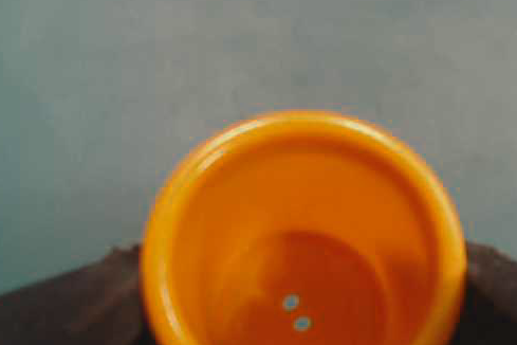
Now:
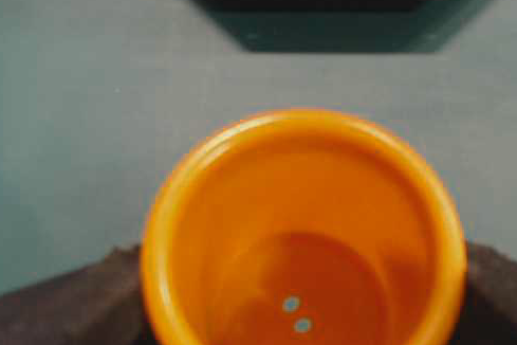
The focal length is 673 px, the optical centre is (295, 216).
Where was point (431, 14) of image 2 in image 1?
out of view
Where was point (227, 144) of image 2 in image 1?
moved
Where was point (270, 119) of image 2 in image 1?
moved
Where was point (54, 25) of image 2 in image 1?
out of view
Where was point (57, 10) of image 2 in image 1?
out of view
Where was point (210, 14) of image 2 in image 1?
out of view
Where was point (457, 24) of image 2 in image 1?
out of view
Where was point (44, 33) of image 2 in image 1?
out of view
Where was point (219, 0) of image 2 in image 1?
out of view
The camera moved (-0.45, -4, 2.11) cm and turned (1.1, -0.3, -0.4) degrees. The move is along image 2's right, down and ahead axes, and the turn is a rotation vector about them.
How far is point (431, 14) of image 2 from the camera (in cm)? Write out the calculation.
In image 1: out of view, so can't triangulate
Depth by eye ≈ 25.6 cm
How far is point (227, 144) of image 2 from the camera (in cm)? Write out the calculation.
In image 1: it moved, so can't triangulate
Depth by eye ≈ 12.5 cm
